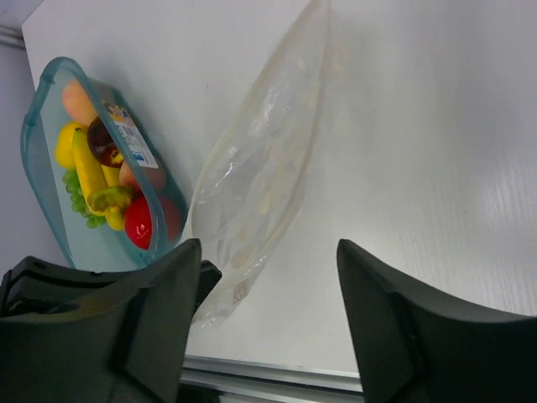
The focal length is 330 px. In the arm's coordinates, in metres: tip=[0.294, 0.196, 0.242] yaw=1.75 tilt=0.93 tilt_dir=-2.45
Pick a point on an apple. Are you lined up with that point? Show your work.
Apple: pixel (103, 147)
Spot straight below the gripper: (390, 204)
Gap right in the picture ≈ -0.390 m
Gap up in the picture ≈ 0.074 m
Picture right, in the arm's axes = (cos(yaw), sin(yaw)) = (cos(1.75), sin(1.75)) = (-0.178, 0.984)
Picture up, in the arm's axes = (-sin(yaw), cos(yaw)) = (-0.984, -0.178)
Move = gap right × picture right + gap up × picture up = -0.390 × (-0.178, 0.984) + 0.074 × (-0.984, -0.178) = (-0.003, -0.397) m
Target = tip + move = (0.294, 0.196) + (-0.003, -0.397) = (0.291, -0.201) m
Length of the move = √((-0.003)² + (-0.397)²) = 0.397 m
Lined up (within 0.02 m)? 0.397 ≥ 0.02, so no
